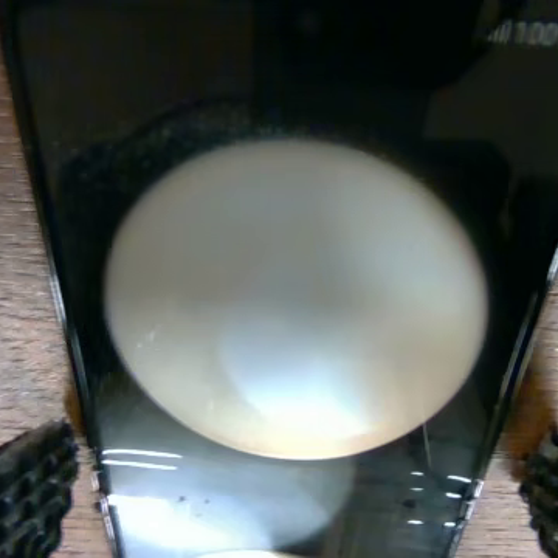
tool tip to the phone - 0.069 meters
